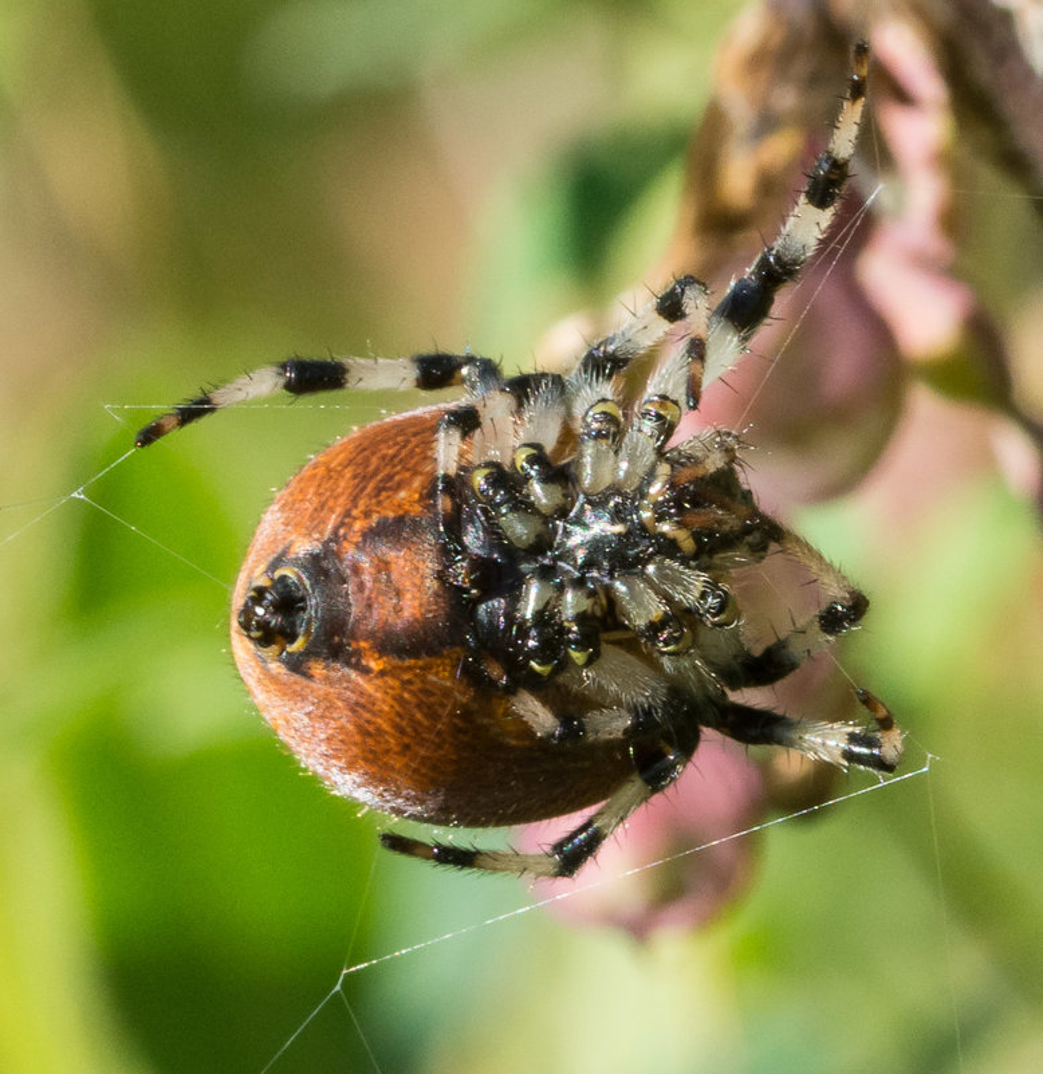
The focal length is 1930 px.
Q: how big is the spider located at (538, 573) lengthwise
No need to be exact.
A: 27 mm
